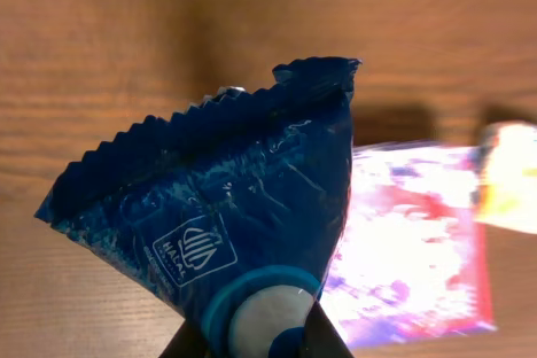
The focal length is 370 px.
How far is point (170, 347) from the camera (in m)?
0.064
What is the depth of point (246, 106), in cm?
11.1
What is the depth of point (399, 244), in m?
0.215
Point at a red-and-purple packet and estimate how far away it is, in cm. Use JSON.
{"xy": [405, 290], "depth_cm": 21.9}
